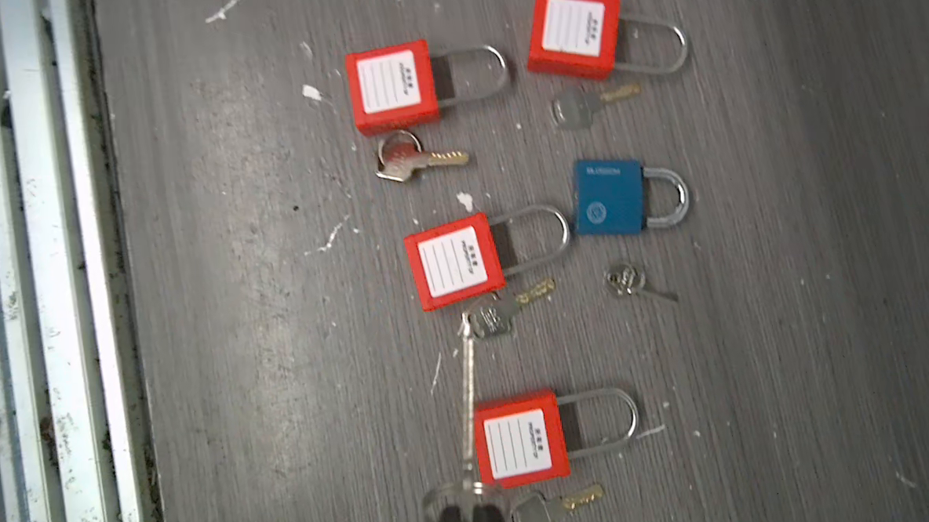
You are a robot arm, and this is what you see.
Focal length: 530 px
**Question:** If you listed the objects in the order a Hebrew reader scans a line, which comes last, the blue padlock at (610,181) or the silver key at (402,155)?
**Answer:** the silver key

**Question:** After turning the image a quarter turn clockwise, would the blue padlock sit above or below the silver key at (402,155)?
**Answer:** below

